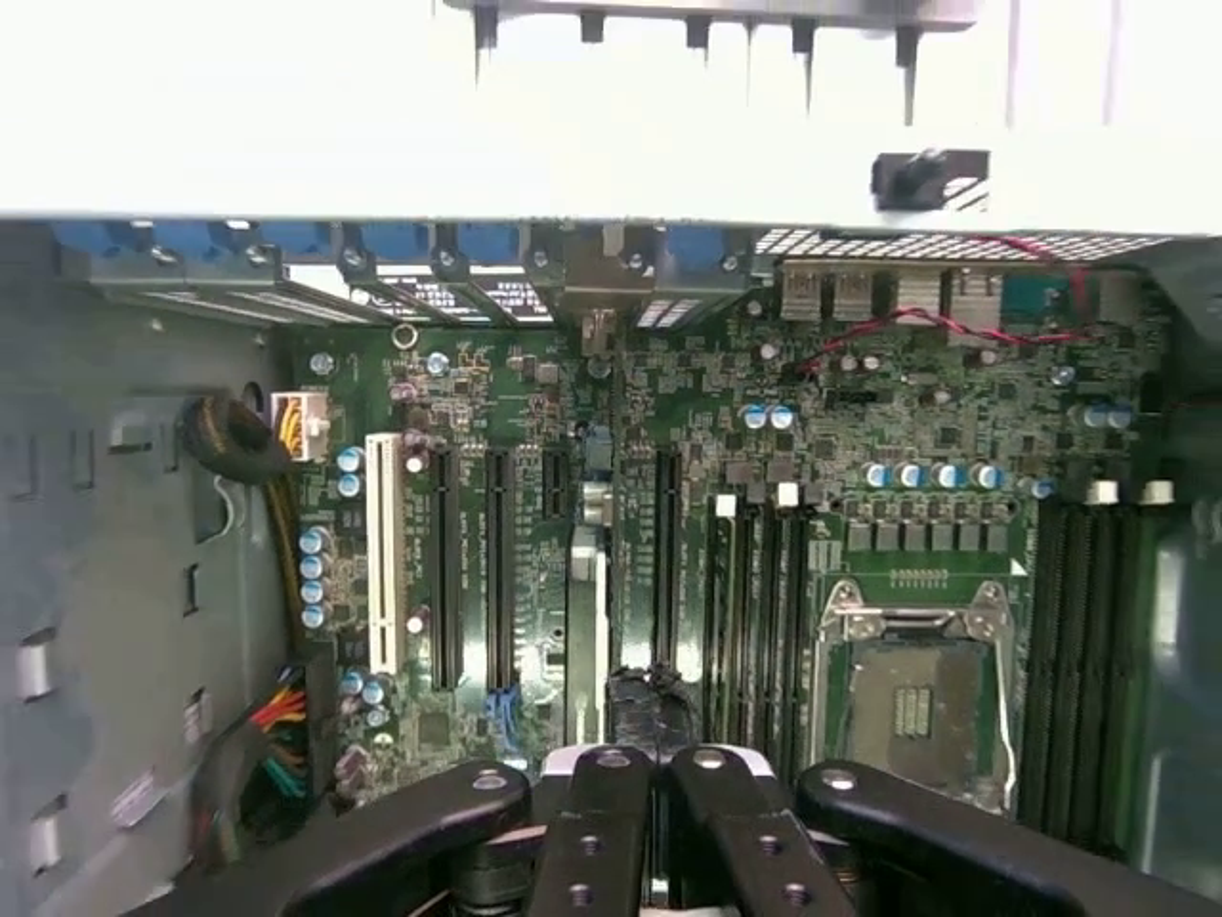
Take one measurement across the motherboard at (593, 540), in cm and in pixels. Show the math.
Actual size ≈ 27.3 cm
Edges: (302, 538), (1039, 544)
Apparent size = √((1039 - 302)² + (544 - 538)²) = 737 px
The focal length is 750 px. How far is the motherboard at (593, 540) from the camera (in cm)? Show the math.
Distance = focal length × actual size / apparent size = 750 × 27.3 / 737 = 27.8 cm
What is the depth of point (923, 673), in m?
0.28
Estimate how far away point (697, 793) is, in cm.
9.8
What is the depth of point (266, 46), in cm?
27.8
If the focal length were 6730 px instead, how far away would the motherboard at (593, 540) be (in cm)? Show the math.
Distance = focal length × actual size / apparent size = 6730 × 27.3 / 737 = 249.3 cm
